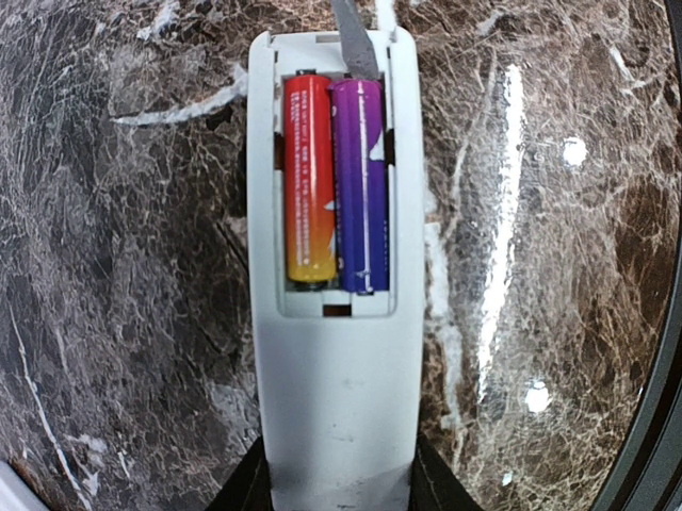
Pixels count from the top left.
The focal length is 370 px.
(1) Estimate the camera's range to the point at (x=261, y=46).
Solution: About 6.9 centimeters.
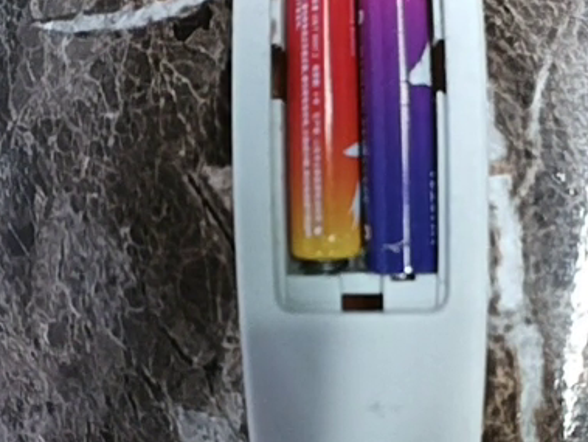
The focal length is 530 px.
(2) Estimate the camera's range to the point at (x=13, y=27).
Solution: About 10.8 centimeters.
